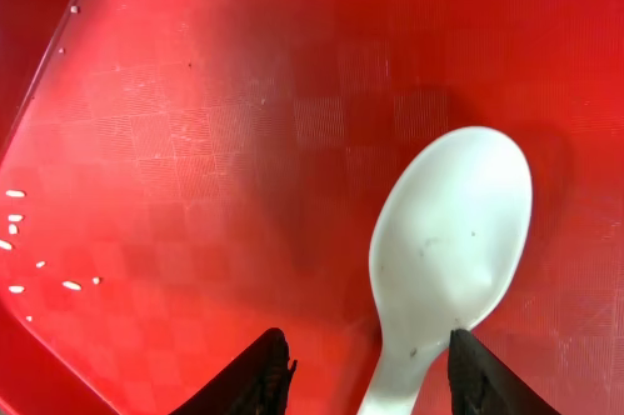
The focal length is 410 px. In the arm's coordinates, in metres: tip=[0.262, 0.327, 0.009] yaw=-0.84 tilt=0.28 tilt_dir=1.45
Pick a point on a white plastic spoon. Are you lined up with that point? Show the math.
White plastic spoon: pixel (453, 221)
Spot straight below the gripper: (374, 326)
Gap right in the image ≈ 0.018 m
Gap up in the image ≈ 0.029 m
Image right, in the arm's axes = (cos(yaw), sin(yaw)) = (cos(-0.84), sin(-0.84)) = (0.667, -0.745)
Image up, in the arm's axes = (-sin(yaw), cos(yaw)) = (0.745, 0.667)
Move = gap right × image right + gap up × image up = 0.018 × (0.667, -0.745) + 0.029 × (0.745, 0.667) = (0.034, 0.006) m
Target = tip + move = (0.262, 0.327) + (0.034, 0.006) = (0.296, 0.333) m
Distance to move = √(0.034² + 0.006²) = 0.035 m
Lined up (within 0.02 m)? 0.035 ≥ 0.02, so no
